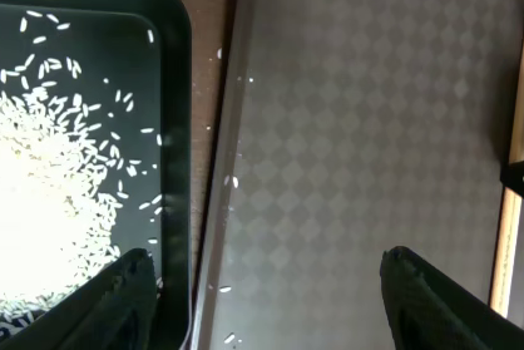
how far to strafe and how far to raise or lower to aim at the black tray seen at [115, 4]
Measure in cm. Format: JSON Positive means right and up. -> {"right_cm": -7.8, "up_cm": 3.6}
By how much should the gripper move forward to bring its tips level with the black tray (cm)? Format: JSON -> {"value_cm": 14.6}
